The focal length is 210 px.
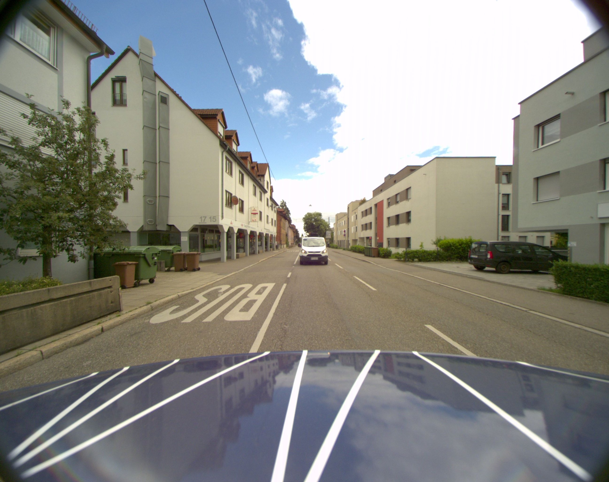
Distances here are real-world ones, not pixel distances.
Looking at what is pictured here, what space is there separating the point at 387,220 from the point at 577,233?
2259 centimetres

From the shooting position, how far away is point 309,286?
319 inches

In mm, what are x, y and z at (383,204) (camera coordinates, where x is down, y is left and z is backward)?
(-6129, -12189, -33688)

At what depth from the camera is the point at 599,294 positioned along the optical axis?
17.8 ft

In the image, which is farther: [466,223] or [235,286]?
[466,223]

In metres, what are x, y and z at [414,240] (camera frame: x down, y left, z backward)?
(-0.27, -12.16, -23.88)

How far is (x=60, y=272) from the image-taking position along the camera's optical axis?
22.1ft

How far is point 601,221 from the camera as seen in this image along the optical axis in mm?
8792

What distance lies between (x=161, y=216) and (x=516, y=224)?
23.9 m

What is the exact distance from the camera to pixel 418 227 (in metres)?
23.0

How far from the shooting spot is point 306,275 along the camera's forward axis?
10903mm

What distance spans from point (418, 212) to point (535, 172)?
38.6 feet

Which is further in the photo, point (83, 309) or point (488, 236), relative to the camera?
point (488, 236)

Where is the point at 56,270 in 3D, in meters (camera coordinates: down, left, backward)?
(0.81, 7.67, -6.57)

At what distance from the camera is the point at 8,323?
296 cm

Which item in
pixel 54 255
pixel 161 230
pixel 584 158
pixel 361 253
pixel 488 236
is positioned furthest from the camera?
pixel 361 253

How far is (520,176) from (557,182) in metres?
1.75

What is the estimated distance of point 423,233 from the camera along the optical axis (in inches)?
872

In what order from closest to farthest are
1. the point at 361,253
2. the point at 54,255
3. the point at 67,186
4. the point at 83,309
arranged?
the point at 83,309 < the point at 67,186 < the point at 54,255 < the point at 361,253

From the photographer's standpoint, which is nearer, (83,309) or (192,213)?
(83,309)

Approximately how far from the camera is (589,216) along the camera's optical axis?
30.1ft

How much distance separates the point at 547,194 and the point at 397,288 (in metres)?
10.2

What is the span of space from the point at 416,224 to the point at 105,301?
25.2m
